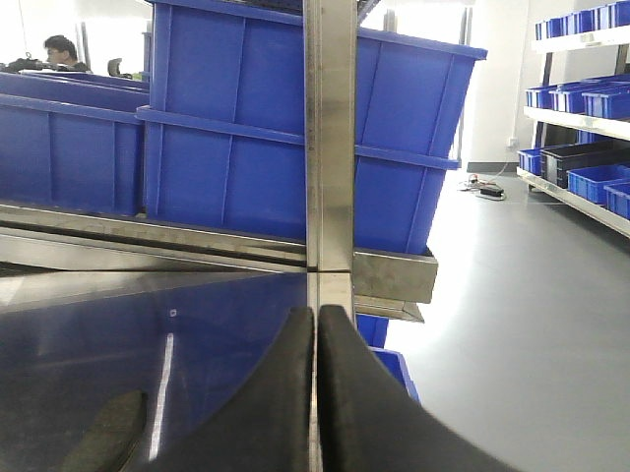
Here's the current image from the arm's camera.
- whether point column 370, row 152 is farther from the viewer than point column 220, row 321
Return a boolean.
- true
- I'd like the distance from the camera to point column 345, row 221.
- approx. 64.1 centimeters
- Estimate the distance between the camera and point column 190, row 287.
- approx. 61.1 centimeters
- Hey, which is nearer the camera, point column 434, row 445 or point column 575, row 287?
- point column 434, row 445
